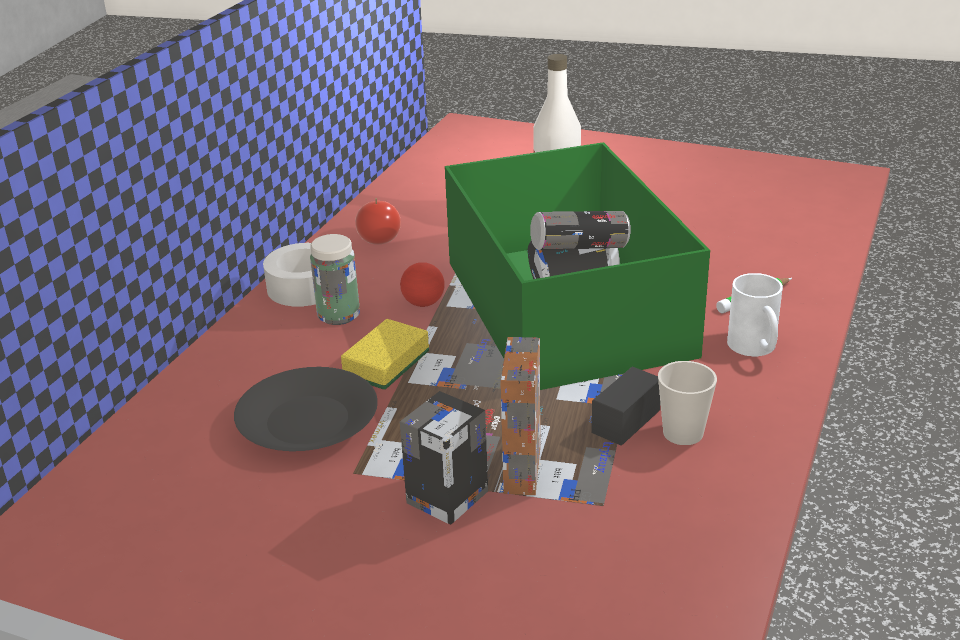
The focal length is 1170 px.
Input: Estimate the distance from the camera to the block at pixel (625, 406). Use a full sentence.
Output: The estimated depth of the block at pixel (625, 406) from the camera is 4.7 feet.
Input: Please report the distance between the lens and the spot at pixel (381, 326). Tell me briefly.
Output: The spot at pixel (381, 326) sits 5.4 feet from the camera.
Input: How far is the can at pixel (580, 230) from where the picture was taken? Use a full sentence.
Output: By my estimate, the can at pixel (580, 230) is 5.3 feet from the camera.
